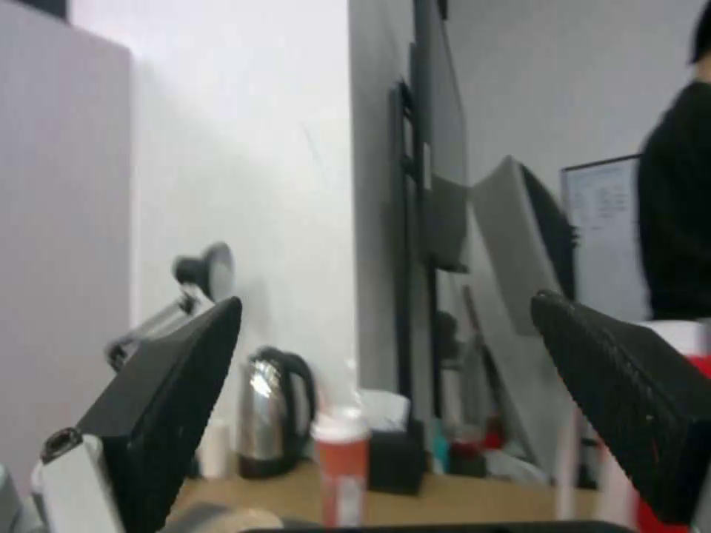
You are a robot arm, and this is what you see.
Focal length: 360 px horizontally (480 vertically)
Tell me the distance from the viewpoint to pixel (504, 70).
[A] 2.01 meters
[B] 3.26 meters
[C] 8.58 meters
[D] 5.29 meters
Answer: B
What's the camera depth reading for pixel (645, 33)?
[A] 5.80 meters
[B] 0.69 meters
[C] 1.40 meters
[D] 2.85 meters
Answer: D
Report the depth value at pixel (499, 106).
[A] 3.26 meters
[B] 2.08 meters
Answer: A
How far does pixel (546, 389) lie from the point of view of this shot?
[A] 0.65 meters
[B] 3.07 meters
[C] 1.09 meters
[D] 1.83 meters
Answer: B
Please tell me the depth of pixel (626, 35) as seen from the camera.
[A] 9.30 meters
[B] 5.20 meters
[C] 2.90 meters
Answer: C
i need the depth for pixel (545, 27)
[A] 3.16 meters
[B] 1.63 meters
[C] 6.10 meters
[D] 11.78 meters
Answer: A
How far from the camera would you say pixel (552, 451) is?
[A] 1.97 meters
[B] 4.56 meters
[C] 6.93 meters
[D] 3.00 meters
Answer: D
